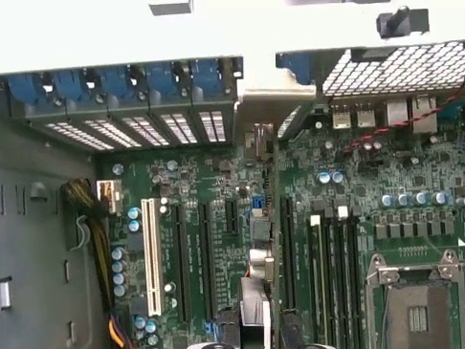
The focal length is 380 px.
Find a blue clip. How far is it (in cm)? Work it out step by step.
Position in the image: (70, 82)
Edges: (56, 89), (85, 82)
Span in the image = sqrt((85 - 56)^2 + (89 - 82)^2) = 30 px
Actual span ≈ 1.3 cm
Distance = focal length * actual span / span in the image = 380 * 1.3 / 30 = 16.5 cm
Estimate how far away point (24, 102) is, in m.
0.178
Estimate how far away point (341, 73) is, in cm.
20.8
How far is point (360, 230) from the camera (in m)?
0.287
